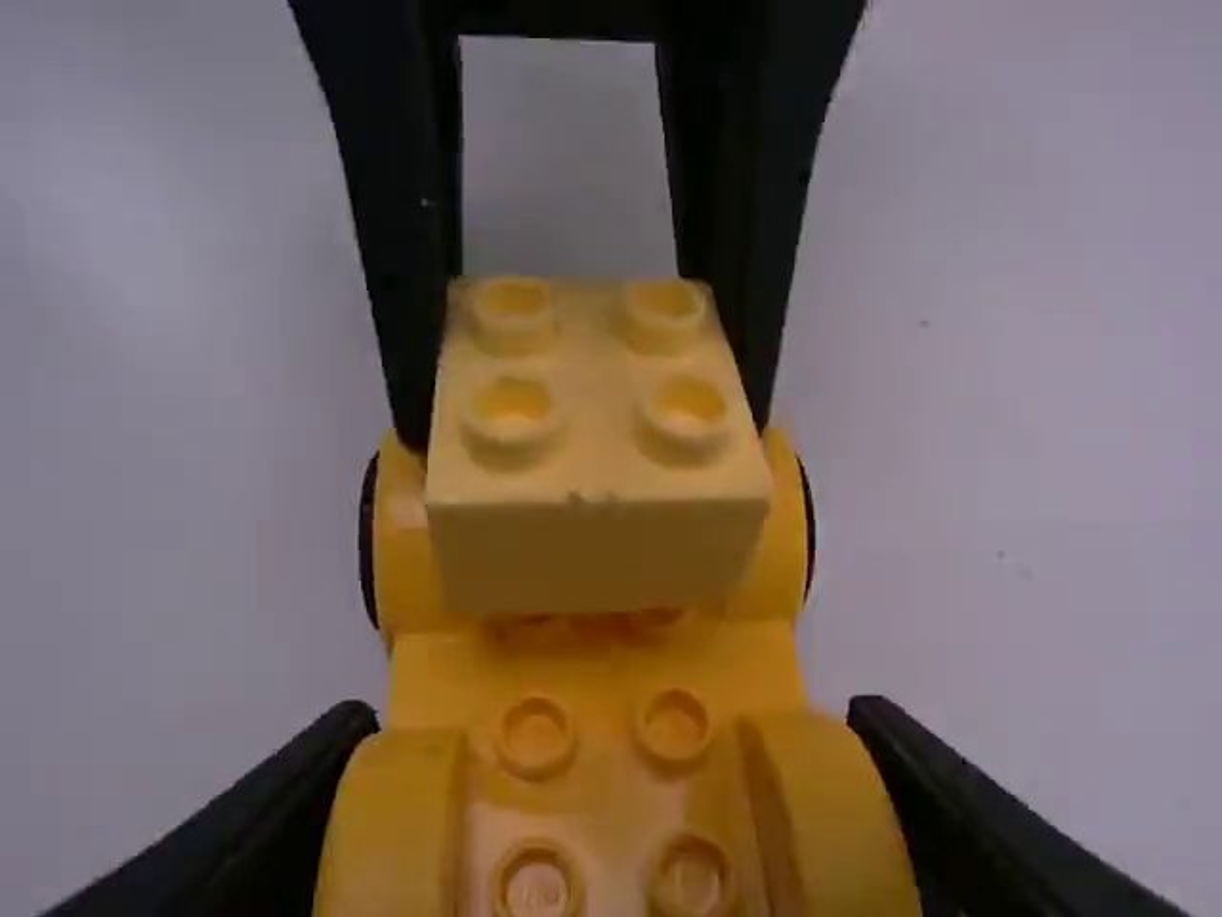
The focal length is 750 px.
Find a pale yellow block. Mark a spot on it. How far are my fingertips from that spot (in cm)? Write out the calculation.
Where the fingertips would meet: pixel (618, 742), depth ≈ 9.5 cm
Pale yellow block: pixel (596, 545), depth ≈ 7.2 cm
Ahead = object depth - fingertip depth = 7.2 - 9.5 = -2.3 cm
Right of the fingertips ≈ -0.2 cm
Down from the fingertips ≈ -2.7 cm
Straight-line distance = √(ahead² + right² + down²) = √((-2.3)² + (-0.2)² + (-2.7)²) = 3.6 cm
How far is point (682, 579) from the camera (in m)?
0.078
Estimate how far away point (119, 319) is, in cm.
15.8
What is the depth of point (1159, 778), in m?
0.110
